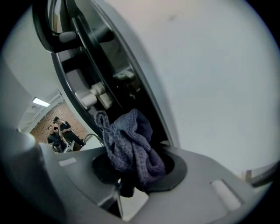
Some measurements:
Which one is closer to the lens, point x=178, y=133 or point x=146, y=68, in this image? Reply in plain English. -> It looks like point x=146, y=68 is nearer.
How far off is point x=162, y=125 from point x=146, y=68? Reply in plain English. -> Looks like 2.4 inches.
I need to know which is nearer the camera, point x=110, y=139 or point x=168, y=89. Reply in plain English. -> Point x=168, y=89 is the nearer one.
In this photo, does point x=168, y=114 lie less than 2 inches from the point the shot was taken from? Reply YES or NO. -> NO.
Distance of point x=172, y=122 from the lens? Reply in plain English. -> Roughly 2.8 inches from the viewpoint.
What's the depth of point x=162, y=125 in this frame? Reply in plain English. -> Roughly 2.9 inches.
